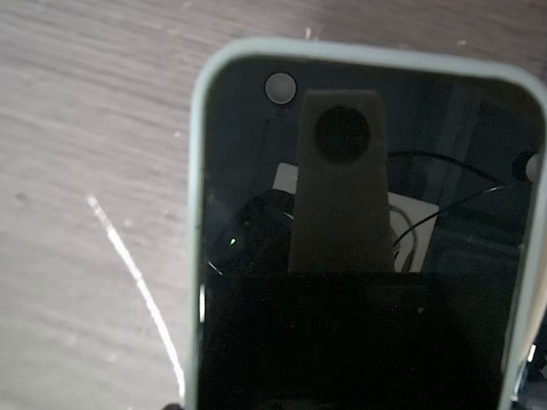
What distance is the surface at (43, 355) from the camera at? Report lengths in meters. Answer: 0.174 m
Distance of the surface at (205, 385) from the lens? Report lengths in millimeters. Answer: 85 mm
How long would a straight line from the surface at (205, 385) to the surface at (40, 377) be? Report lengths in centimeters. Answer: 12.4 cm
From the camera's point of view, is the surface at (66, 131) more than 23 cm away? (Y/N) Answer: N
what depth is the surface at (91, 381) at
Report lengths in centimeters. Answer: 17.0 cm
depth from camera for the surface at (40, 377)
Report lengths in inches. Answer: 7.0 in
